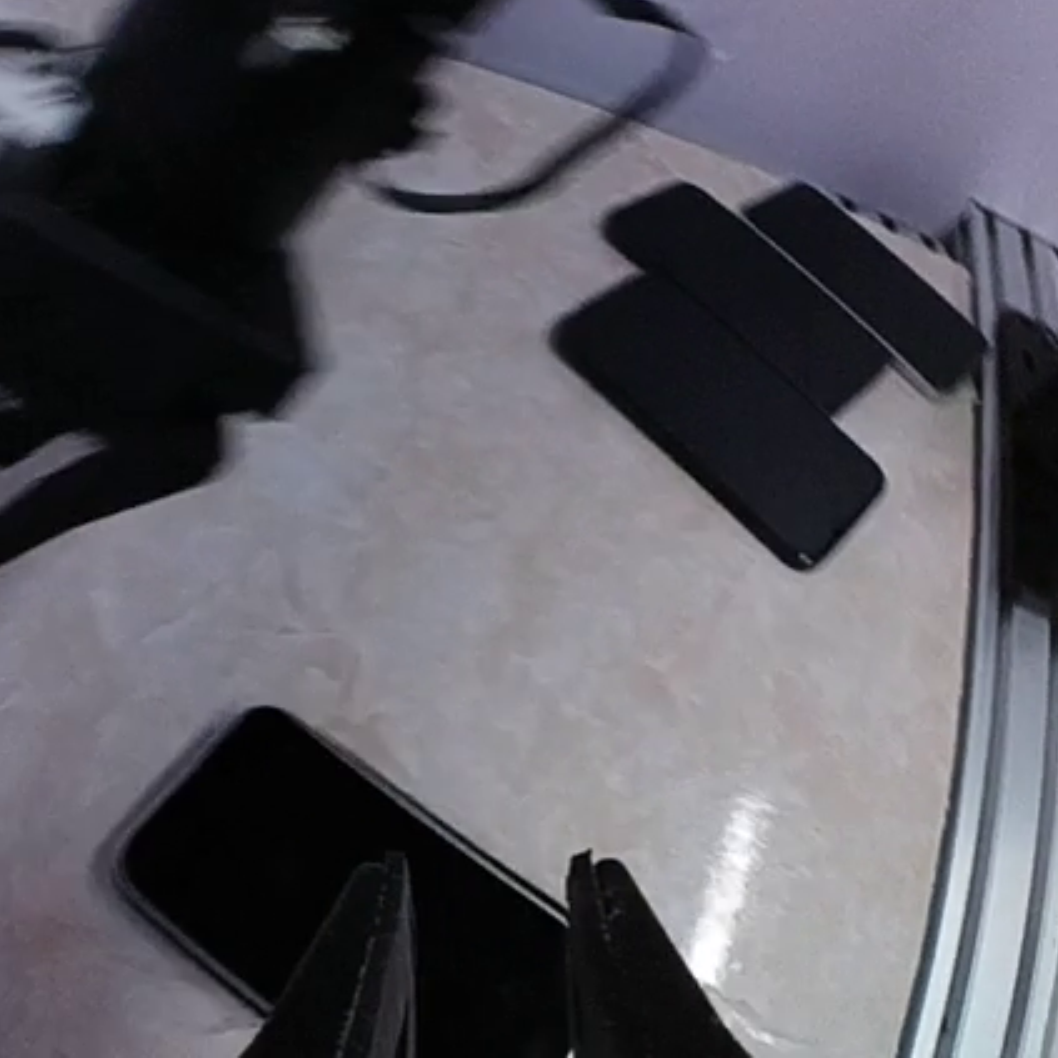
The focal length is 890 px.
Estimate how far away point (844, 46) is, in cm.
47.8
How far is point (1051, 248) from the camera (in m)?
0.51
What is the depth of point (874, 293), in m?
0.42
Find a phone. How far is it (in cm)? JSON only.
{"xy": [761, 446], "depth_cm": 35.0}
